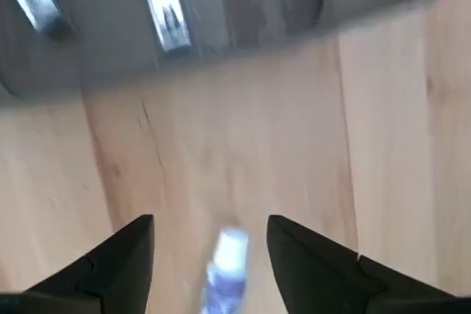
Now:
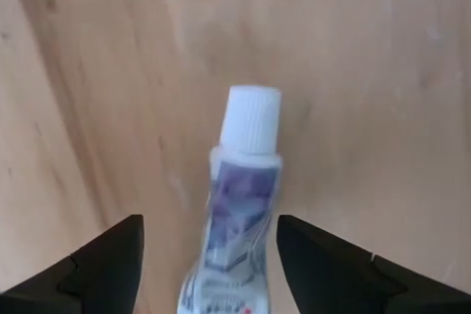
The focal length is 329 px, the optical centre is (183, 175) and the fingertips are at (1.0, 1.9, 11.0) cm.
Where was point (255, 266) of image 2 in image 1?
out of view
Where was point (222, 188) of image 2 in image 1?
[215, 289]
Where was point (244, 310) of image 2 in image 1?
out of view
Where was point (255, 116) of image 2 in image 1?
[235, 251]
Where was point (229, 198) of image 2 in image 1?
[219, 295]
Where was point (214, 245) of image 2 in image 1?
out of view
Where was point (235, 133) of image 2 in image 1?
[223, 258]
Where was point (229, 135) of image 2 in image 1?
[220, 259]
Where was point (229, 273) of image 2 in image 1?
out of view
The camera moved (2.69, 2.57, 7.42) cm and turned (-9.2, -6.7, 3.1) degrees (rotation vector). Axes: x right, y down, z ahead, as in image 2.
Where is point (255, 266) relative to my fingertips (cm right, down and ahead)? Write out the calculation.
In image 1: out of view, so can't triangulate
Estimated depth ≈ 11.3 cm
Right of the camera = (x - centre x) × depth / focal length = (255 - 183) × 11.3 / 329 = 2.5 cm
Down from the camera = (y - centre y) × depth / focal length = (266 - 175) × 11.3 / 329 = 3.1 cm
From the fingertips = (right, down, depth) - fingertips = (2.5, 3.1, 11.3) - (1.0, 1.9, 11.0) = (1.5, 1.2, 0.3) cm
If I closed now, would that point be between the fingertips? maybe
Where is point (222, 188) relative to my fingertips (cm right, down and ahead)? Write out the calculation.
In image 1: (215, 289)
Lens distortion: small
With the camera's turn undone = (215, 289) rotated by (9.2, 6.7, -3.1) degrees = (257, 231)
Shift in y = 231 - 188 = 43 px
Pixels from centre = 231 - 175 = 56 px
Depth = (focal length × move down - pixels from centre × move ahead) / shift = (329 × 2.57 - 56 × 7.42) / 43 = (845.53 - 415.52) / 43 = 430.01 / 43 = 10.0 cm
Right of the camera = (x - centre x) × depth / focal length = (222 - 183) × 10.0 / 329 = 1.2 cm
Down from the camera = (y - centre y) × depth / focal length = (188 - 175) × 10.0 / 329 = 0.4 cm
From the fingertips = (right, down, depth) - fingertips = (1.2, 0.4, 10.0) - (1.0, 1.9, 11.0) = (0.2, -1.5, -1.0) cm
If I closed now, would that point be between the fingertips? maybe
